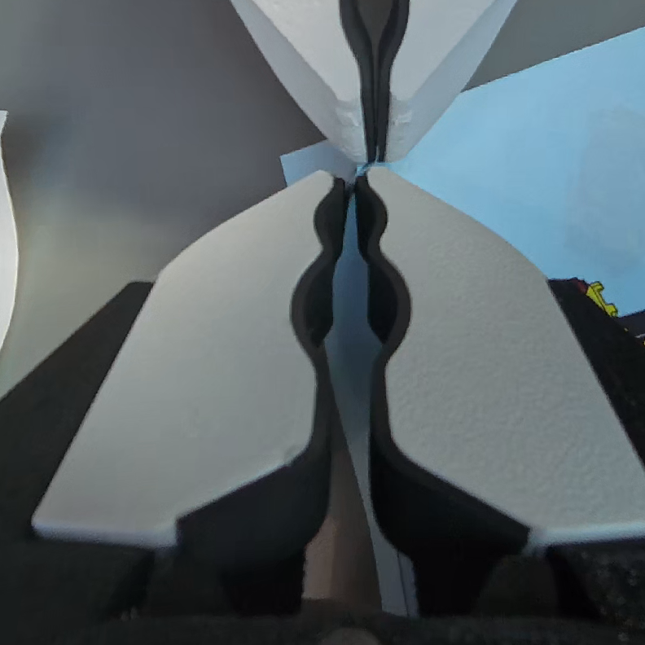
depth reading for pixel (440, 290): 9 cm.
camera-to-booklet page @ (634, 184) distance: 13 cm.
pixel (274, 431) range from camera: 8 cm.
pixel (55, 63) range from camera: 18 cm.
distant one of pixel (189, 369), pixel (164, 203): Pixel (164, 203).
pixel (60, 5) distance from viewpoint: 18 cm.
